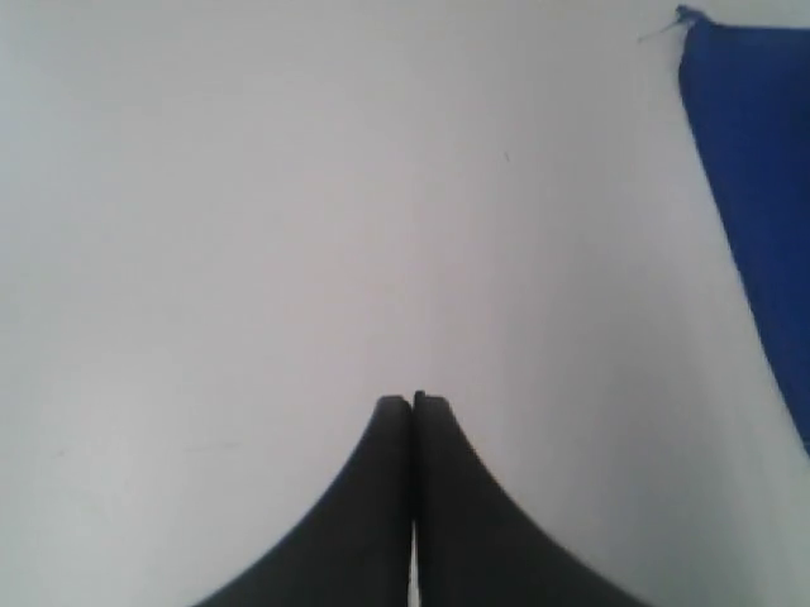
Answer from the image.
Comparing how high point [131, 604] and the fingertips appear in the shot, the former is lower.
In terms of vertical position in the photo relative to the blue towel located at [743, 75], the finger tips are further down.
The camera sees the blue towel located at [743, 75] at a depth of 412 millimetres.
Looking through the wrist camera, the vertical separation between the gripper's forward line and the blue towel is 50 millimetres up.
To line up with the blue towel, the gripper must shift right.
